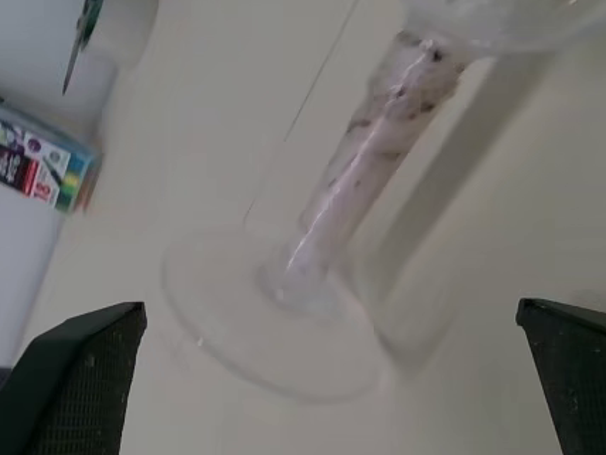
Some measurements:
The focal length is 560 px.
How far is it from the surface at column 558, row 311 over to the surface at column 78, row 323? Use a full sentence.

The real-world distance between the surface at column 558, row 311 and the surface at column 78, row 323 is approximately 7.7 cm.

Which of these two is further from the camera: the surface at column 320, row 270, the surface at column 558, row 311? Use a full sentence.

Of the surface at column 320, row 270 and the surface at column 558, row 311, the camera is farther from the surface at column 320, row 270.

Tell me the distance from the viewpoint to the surface at column 12, row 410. Use a full sentence.

The camera sees the surface at column 12, row 410 at a depth of 6.0 cm.

Quick one: the surface at column 162, row 30 or the surface at column 367, row 126, which is farther out from the camera? Use a full sentence.

Comparing the surface at column 162, row 30 and the surface at column 367, row 126, the more distant object is the surface at column 162, row 30.

i need the depth for the surface at column 78, row 323
Use a full sentence.

The camera sees the surface at column 78, row 323 at a depth of 8.2 cm.

Not the pixel distance, the real one: how far is the surface at column 320, row 270 from the surface at column 507, row 119? Use a full sentence.

Taking depth into account, the surface at column 320, row 270 and the surface at column 507, row 119 are 6.7 cm apart.

